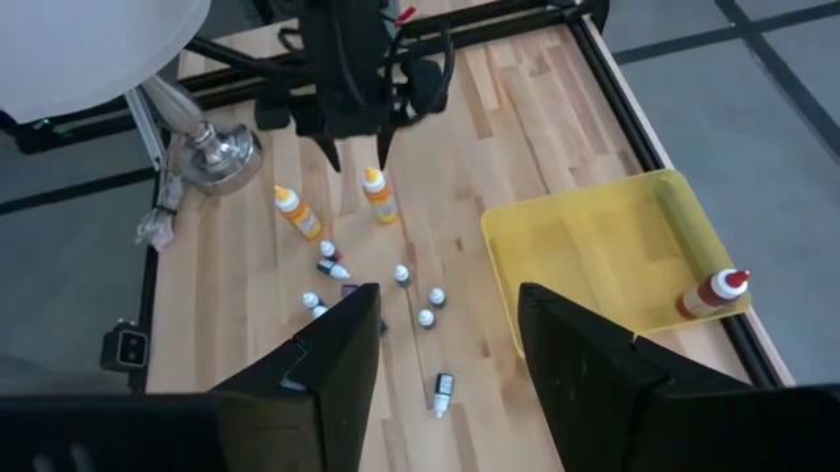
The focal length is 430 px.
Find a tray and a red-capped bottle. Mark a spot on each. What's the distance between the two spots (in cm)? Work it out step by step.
Tray: at (617, 243), depth ~ 55.9 cm
Red-capped bottle: at (725, 286), depth ~ 42.5 cm
Gap in the image plane ~ 6.2 cm
Depth gap = 55.9 - 42.5 = 13.4 cm
Distance = sqrt(gap in the image plane**2 + depth gap**2) = sqrt(6.2**2 + 13.4**2) = 14.8 cm
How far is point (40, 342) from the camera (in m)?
1.553
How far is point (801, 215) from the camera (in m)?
1.402
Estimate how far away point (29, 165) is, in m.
1.964
